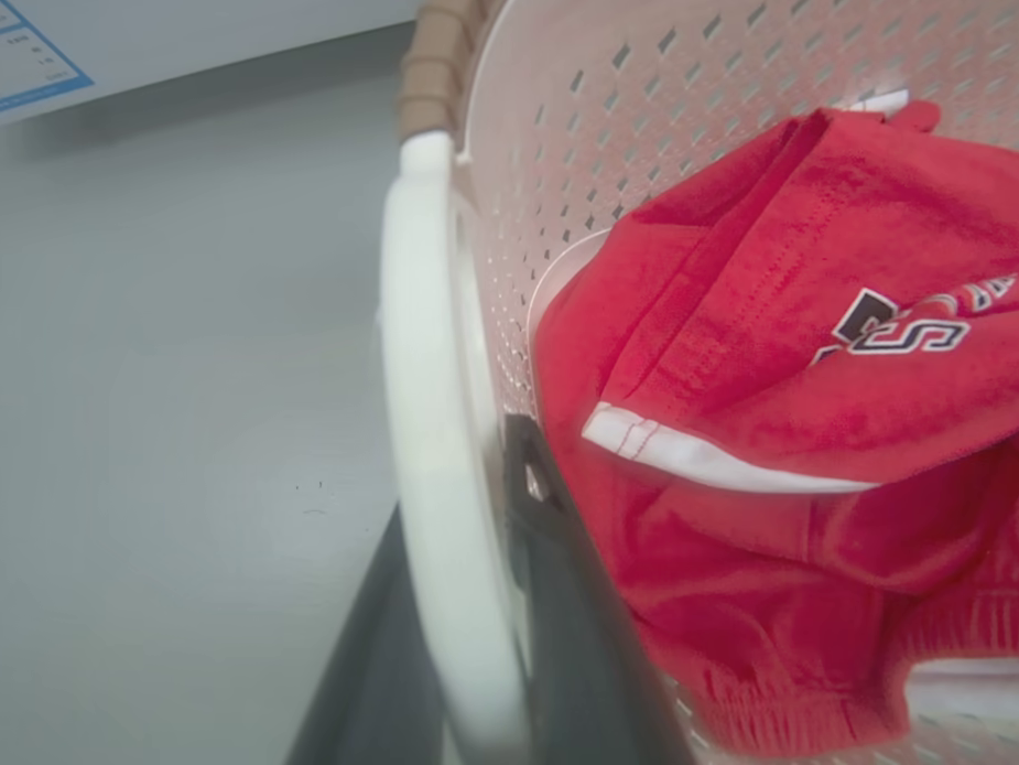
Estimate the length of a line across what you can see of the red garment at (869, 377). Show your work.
Actual size ≈ 18.2 cm
Edges: (840, 112), (907, 722)
Size in pixels = √((907 - 840)² + (722 - 112)²) = 614 px
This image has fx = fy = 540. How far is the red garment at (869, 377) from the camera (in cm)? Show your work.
Distance = focal length × actual size / size in pixels = 540 × 18.2 / 614 = 16.0 cm
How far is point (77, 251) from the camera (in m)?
0.234
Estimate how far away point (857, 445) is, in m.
0.151
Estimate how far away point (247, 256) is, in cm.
23.2
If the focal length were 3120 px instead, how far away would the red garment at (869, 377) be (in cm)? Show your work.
Distance = focal length × actual size / size in pixels = 3120 × 18.2 / 614 = 92.5 cm
